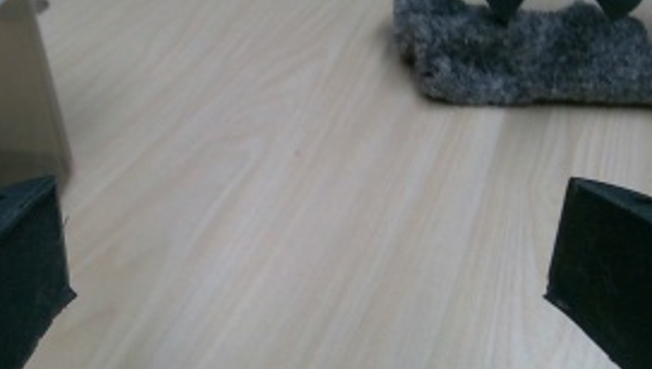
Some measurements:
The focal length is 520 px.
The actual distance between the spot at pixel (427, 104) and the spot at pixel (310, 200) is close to 11 centimetres.
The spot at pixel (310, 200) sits 27 centimetres from the camera.
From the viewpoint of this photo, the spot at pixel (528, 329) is 23 centimetres away.
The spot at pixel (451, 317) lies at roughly 23 centimetres from the camera.
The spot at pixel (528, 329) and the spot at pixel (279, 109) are 19 centimetres apart.
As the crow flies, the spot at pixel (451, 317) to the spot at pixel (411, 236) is 4 centimetres.
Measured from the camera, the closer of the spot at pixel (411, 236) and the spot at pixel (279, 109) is the spot at pixel (411, 236).
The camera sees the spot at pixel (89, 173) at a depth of 28 centimetres.
